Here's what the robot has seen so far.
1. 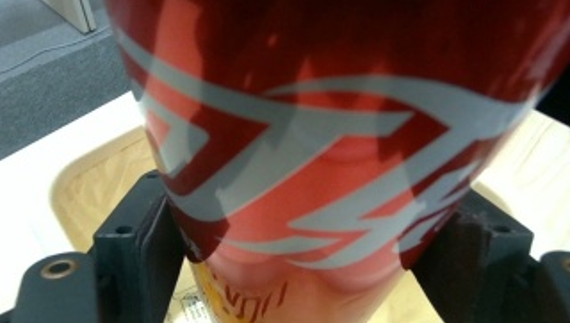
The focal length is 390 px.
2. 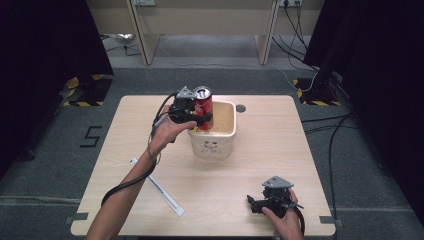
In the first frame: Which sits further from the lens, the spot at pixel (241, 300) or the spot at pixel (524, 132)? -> The spot at pixel (524, 132)
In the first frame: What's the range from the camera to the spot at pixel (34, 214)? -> 5.2 inches
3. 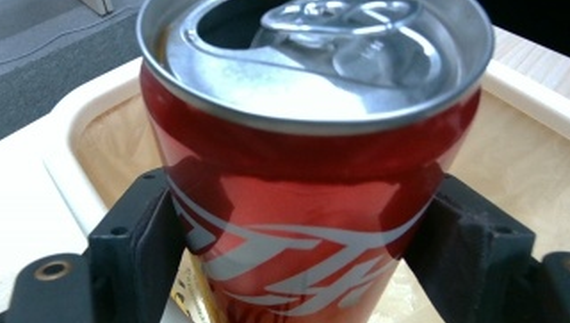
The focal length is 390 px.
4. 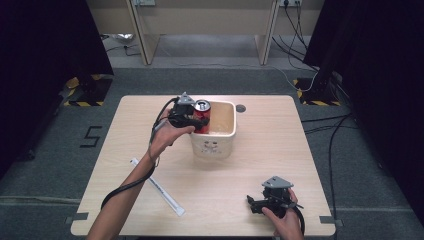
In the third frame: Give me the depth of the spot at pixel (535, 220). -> 6.8 inches
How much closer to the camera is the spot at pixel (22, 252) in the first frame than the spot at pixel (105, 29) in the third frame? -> 47.1 inches
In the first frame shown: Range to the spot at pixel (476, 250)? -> 3.0 inches
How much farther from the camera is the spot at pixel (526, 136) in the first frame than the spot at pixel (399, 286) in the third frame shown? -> 6.6 inches
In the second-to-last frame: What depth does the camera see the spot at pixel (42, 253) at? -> 9.8 inches
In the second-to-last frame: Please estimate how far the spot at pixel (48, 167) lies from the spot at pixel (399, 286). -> 8.2 inches
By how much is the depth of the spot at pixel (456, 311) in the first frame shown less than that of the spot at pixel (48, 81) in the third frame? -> 47.3 inches
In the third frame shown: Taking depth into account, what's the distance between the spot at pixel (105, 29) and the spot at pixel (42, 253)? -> 57.2 inches
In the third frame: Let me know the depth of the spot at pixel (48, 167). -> 4.5 inches
